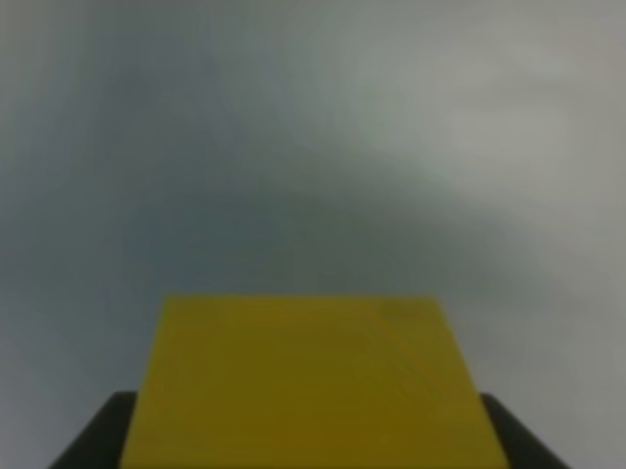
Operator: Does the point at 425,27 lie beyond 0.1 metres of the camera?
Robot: yes
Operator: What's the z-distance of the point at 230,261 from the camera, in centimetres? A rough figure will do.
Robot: It's 20 centimetres away.
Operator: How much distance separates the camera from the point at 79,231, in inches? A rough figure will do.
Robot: About 8 inches.
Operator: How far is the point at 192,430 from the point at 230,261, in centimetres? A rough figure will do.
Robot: That's roughly 11 centimetres.
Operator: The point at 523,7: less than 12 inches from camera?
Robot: yes
